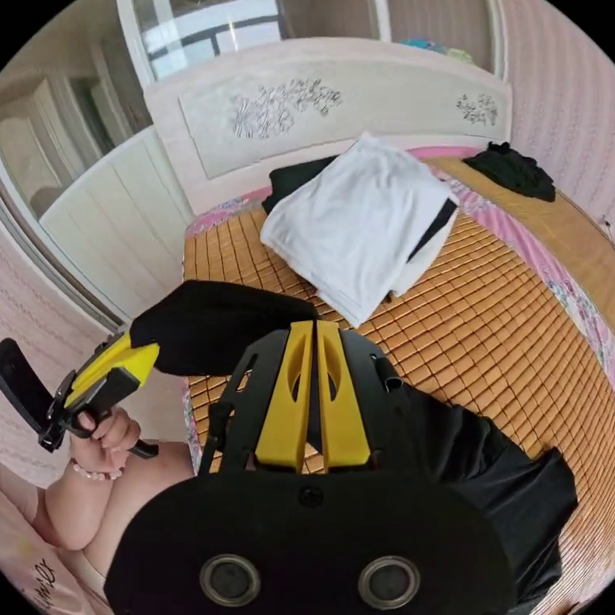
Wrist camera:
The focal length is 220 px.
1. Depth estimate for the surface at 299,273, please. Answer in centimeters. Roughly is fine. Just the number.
34
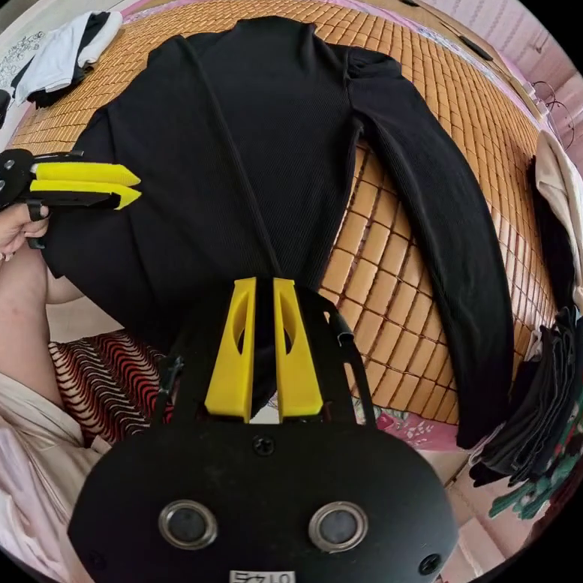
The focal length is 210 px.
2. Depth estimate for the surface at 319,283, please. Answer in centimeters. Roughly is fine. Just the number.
18
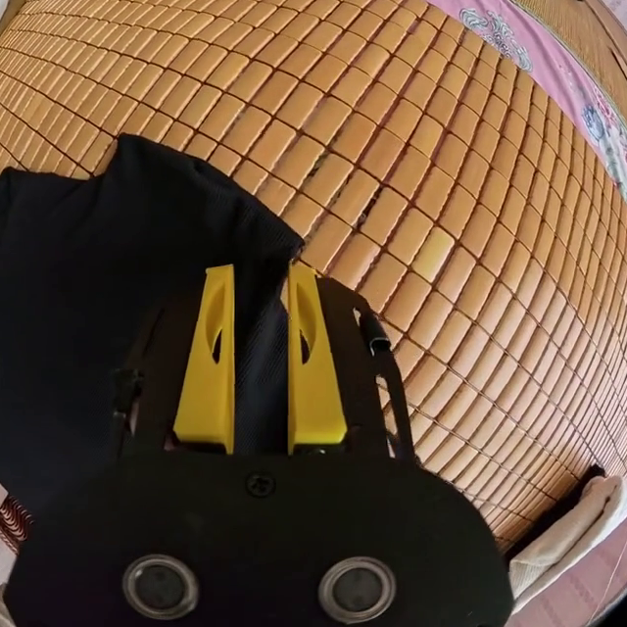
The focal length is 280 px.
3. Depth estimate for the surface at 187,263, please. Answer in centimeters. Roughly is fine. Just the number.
16
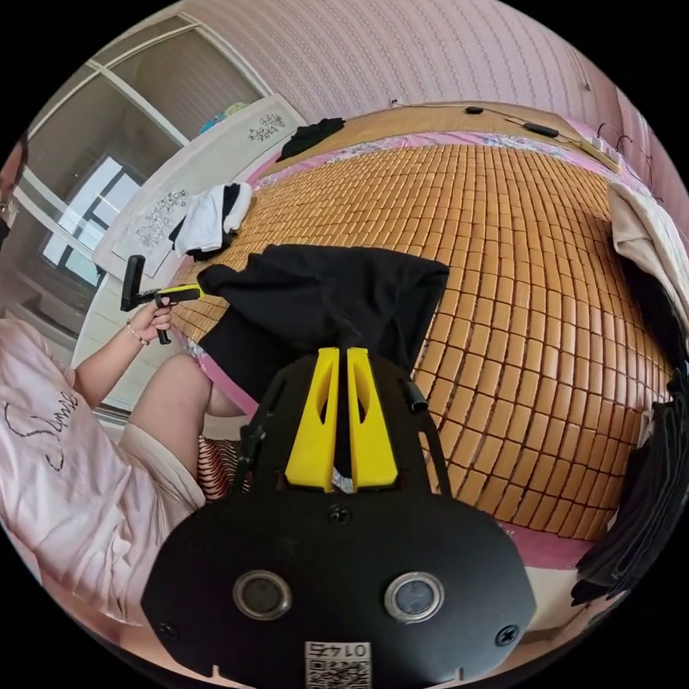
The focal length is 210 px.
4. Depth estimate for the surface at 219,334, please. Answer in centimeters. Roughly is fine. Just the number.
42
